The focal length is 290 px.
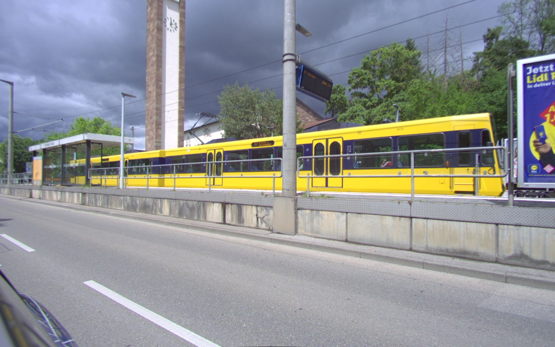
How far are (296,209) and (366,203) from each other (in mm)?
1583

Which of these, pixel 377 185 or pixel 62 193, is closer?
pixel 377 185

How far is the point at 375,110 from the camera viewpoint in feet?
74.2

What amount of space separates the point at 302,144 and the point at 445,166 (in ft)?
18.7

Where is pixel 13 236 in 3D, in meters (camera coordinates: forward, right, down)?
(7.46, -6.73, 1.61)

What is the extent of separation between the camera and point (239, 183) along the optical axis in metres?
15.3

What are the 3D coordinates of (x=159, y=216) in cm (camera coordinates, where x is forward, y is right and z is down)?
(983, -387, 145)

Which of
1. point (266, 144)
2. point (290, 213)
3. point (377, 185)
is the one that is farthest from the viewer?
point (266, 144)

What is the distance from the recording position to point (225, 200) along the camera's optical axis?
7981 mm

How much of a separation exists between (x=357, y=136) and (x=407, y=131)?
1.85m

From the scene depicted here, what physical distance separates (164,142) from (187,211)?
117ft

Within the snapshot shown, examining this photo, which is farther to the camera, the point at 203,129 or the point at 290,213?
the point at 203,129

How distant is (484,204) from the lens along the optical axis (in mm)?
4429

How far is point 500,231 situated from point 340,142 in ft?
25.8

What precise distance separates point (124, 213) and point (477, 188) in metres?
12.2

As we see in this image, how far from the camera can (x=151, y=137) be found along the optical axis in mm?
42185

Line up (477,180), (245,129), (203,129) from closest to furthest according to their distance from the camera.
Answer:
(477,180)
(245,129)
(203,129)

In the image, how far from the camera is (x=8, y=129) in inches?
968

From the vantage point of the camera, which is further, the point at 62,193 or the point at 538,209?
the point at 62,193

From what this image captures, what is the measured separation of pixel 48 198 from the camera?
58.3 ft

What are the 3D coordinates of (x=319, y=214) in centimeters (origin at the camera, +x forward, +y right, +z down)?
(615, 99, 86)

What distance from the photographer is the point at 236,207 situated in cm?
771

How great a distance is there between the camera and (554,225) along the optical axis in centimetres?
397
